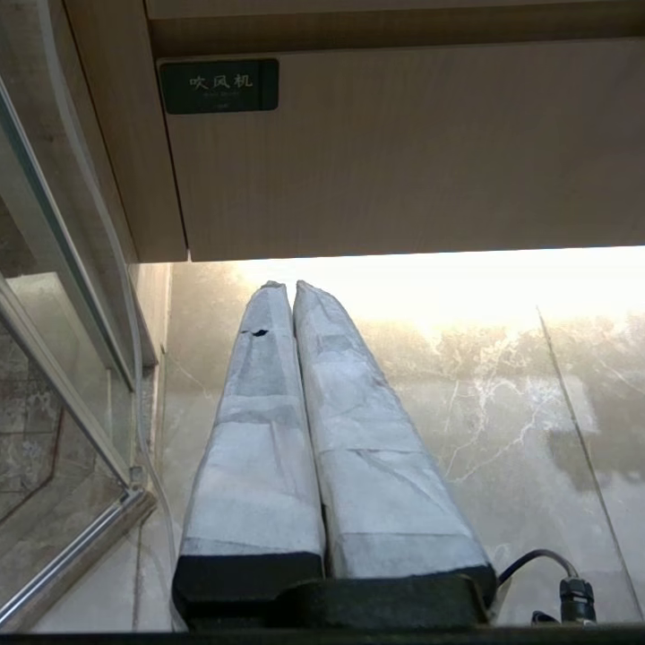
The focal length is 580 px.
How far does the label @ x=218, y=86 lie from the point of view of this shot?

18.0 in.

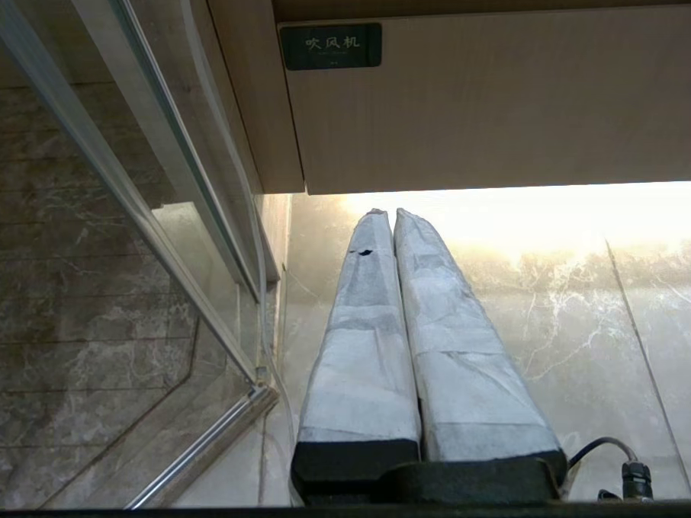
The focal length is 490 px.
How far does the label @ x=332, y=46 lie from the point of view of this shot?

18.2 in.

